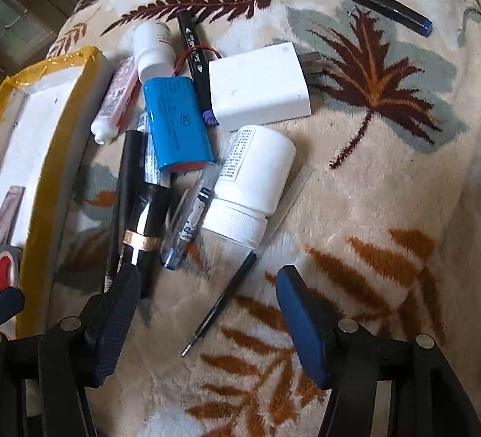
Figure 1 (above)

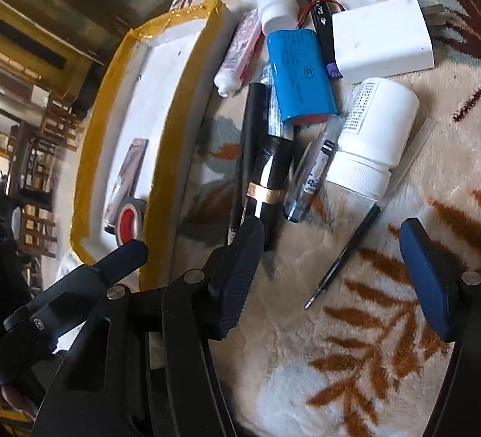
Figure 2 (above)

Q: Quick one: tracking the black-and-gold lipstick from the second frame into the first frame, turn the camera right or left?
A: left
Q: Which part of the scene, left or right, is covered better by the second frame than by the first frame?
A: left
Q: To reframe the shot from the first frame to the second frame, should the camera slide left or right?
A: left
